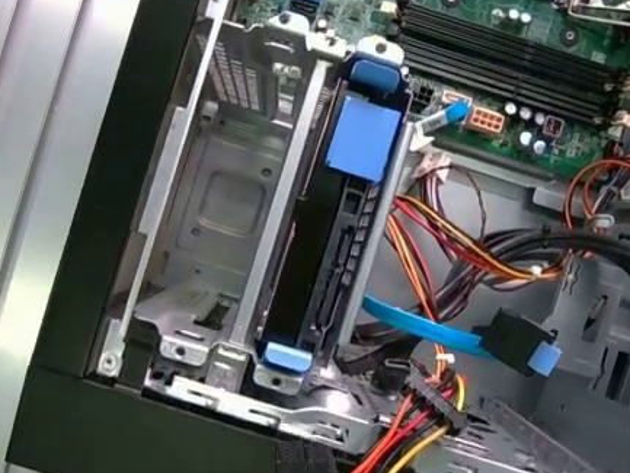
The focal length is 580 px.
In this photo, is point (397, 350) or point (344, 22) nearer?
point (397, 350)

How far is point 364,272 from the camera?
0.716 ft

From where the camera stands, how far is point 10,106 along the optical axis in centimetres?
35.2

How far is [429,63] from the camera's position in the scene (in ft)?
1.133

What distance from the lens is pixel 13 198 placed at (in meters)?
0.353

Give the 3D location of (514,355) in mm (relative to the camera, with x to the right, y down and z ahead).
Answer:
(55, 33, 163)

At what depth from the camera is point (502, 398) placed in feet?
1.213

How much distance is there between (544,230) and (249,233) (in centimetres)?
16.8

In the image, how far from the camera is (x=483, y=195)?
36.5 centimetres

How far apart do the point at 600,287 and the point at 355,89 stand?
190 millimetres

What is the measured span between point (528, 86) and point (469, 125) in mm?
43

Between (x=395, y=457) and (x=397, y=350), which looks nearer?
(x=395, y=457)

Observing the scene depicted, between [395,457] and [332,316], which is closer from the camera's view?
[395,457]

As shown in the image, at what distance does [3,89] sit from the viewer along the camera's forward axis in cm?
35.2

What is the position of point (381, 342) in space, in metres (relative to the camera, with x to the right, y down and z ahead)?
(0.034, 0.054, 0.296)

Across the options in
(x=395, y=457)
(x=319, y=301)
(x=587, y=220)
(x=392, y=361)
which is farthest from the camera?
(x=587, y=220)

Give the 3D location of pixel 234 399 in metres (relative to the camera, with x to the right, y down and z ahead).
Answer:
(-0.027, 0.055, 0.193)

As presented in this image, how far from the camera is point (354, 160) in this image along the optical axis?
0.207 metres

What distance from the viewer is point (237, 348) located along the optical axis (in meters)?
0.206

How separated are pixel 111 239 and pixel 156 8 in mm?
78

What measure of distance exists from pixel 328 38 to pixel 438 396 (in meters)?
0.129

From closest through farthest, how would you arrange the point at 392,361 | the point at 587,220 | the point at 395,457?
the point at 395,457 < the point at 392,361 < the point at 587,220

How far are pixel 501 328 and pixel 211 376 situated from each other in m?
0.102
